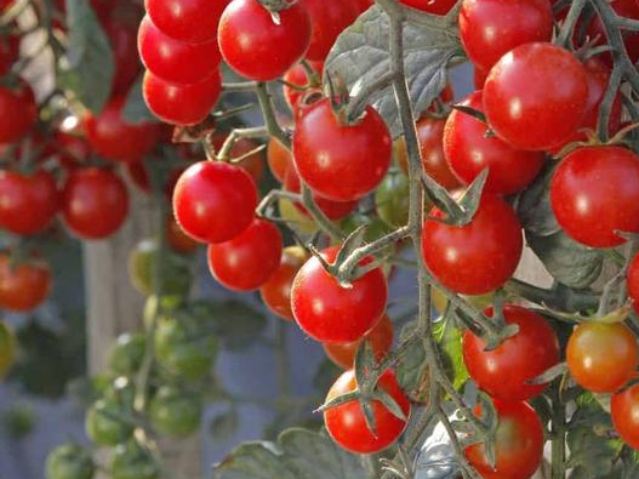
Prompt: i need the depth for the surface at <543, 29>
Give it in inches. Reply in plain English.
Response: The estimated depth of the surface at <543, 29> from the camera is 19.3 inches.

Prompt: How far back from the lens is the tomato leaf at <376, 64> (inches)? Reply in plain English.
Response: Seen from the camera, the tomato leaf at <376, 64> lies at a depth of 21.6 inches.

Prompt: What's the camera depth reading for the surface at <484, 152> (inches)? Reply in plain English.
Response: The surface at <484, 152> appears at a camera distance of 19.8 inches.

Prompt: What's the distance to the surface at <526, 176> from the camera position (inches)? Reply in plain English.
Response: The camera sees the surface at <526, 176> at a depth of 20.2 inches.

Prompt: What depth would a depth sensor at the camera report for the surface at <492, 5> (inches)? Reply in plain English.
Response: The surface at <492, 5> sits 19.2 inches from the camera.

